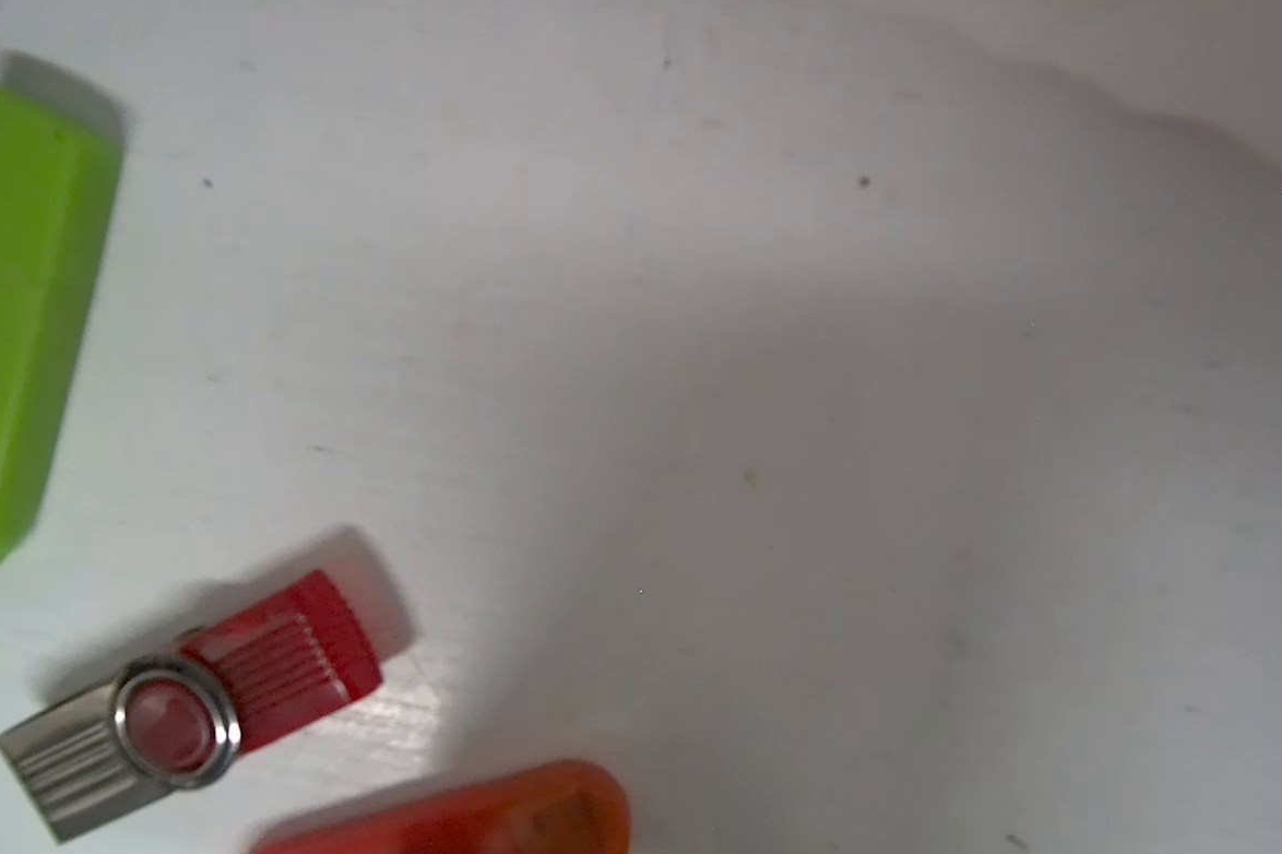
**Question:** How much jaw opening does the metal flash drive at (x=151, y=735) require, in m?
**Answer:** 0.017 m

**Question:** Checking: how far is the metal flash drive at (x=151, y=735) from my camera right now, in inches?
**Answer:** 3.9 in

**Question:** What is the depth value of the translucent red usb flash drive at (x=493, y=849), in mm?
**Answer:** 104 mm

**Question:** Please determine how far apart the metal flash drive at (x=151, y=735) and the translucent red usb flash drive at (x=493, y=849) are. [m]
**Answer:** 0.049 m

